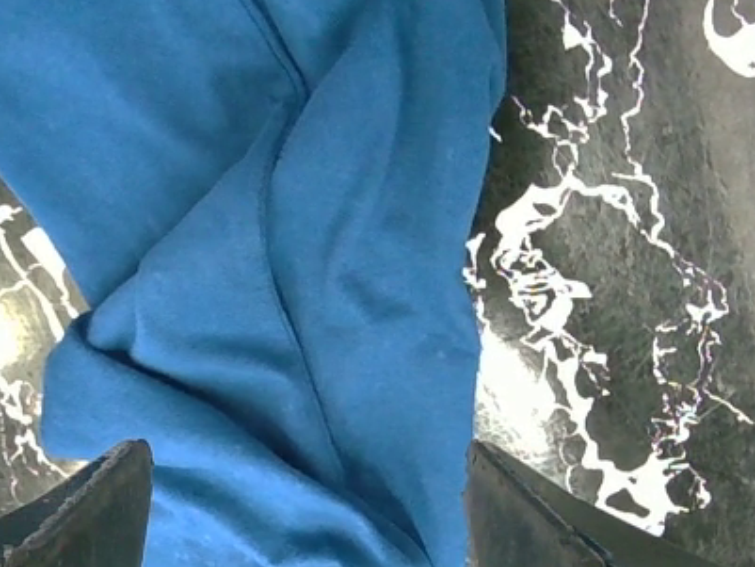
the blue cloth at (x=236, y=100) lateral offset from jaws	22 mm left
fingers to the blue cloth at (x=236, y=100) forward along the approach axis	132 mm
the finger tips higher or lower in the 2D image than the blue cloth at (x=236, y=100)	lower
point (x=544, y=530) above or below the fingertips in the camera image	below
